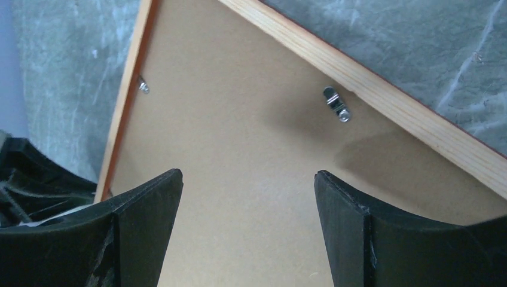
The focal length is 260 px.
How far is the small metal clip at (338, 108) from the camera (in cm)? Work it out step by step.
Physical size ≈ 2.5 cm
Edge pixels: (325, 88), (347, 121)
Size in pixels = √((347 − 325)² + (121 − 88)²) = 40 px
Distance = focal length × physical size ÷ size in pixels = 260 × 2.5 ÷ 40 = 16.2 cm
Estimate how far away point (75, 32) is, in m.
0.359
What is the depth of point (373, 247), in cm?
7.4
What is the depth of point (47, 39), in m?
0.419
